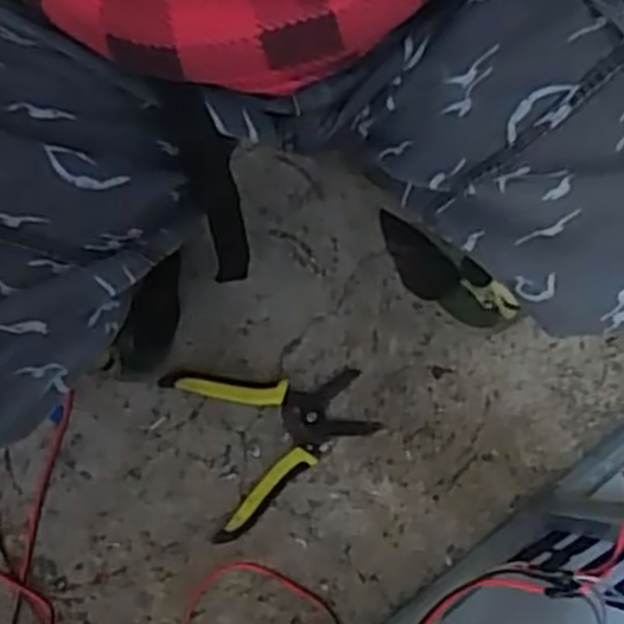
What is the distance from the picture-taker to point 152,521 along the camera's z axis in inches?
26.69

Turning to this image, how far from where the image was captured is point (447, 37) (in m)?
0.505

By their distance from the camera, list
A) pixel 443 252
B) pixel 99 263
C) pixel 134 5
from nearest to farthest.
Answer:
pixel 134 5 → pixel 99 263 → pixel 443 252

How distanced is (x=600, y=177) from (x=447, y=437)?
297mm

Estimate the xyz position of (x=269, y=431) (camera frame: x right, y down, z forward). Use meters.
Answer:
(-0.034, 0.096, 0.709)

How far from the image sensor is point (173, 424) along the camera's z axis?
707 mm

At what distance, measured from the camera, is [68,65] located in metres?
0.479

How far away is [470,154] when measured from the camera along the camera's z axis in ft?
1.726

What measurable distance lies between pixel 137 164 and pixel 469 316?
324 millimetres

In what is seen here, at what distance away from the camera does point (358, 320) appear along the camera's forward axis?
2.452 ft

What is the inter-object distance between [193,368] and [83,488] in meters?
0.130

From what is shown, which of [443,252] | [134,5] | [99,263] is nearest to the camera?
[134,5]

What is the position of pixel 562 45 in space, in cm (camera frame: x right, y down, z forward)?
(12.6, -13.2, 47.9)

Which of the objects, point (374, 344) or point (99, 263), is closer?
point (99, 263)

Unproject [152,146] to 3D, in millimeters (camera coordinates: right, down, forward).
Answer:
(-91, -92, 524)

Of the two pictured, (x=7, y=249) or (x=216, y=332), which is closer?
(x=7, y=249)

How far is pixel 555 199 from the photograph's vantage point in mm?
486

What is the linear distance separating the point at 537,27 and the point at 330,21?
11.4cm

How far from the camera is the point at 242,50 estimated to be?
0.452 metres

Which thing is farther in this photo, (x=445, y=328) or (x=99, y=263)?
(x=445, y=328)

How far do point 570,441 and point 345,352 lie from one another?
0.630 feet

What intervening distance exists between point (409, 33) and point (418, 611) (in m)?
0.394

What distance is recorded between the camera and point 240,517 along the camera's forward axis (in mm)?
674
